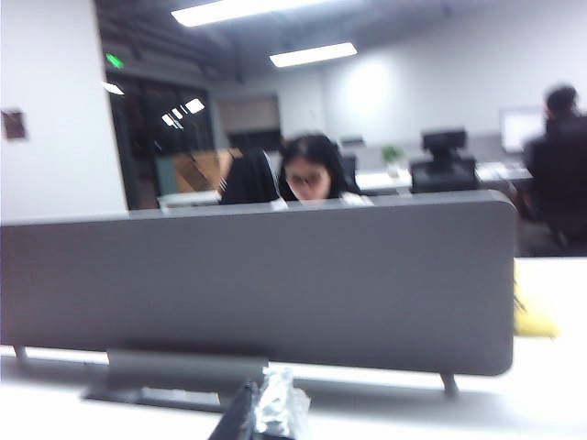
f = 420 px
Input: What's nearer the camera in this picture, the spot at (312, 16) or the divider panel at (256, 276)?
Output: divider panel at (256, 276)
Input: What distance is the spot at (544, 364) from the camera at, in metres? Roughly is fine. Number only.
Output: 0.7
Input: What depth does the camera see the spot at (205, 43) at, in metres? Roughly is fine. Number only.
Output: 5.2
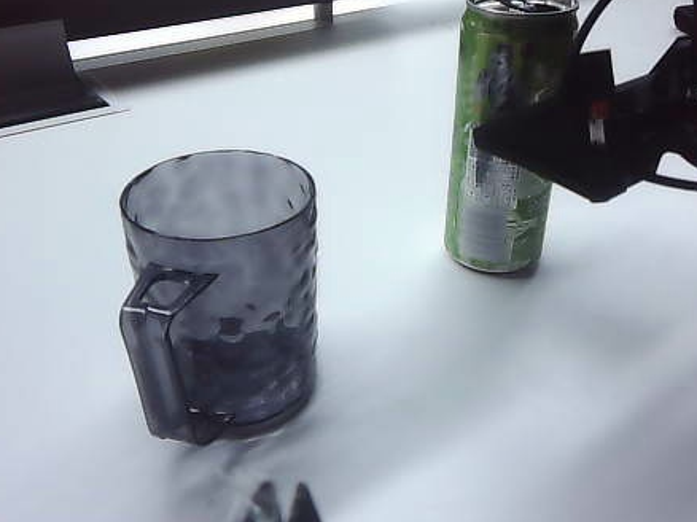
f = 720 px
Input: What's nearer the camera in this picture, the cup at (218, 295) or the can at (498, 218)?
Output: cup
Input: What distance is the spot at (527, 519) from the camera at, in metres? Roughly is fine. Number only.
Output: 0.3
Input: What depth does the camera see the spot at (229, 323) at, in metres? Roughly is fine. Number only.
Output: 0.3
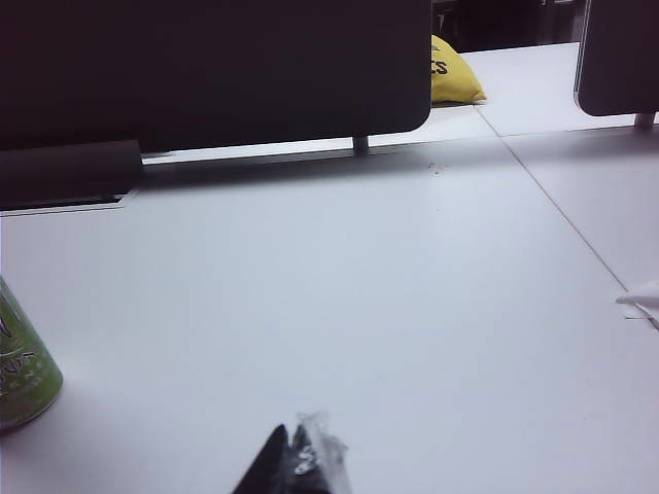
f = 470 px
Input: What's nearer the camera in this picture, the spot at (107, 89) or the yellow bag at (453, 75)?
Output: spot at (107, 89)
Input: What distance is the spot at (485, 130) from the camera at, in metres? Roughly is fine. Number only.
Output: 0.7
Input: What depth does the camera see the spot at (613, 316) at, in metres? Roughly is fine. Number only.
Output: 0.3
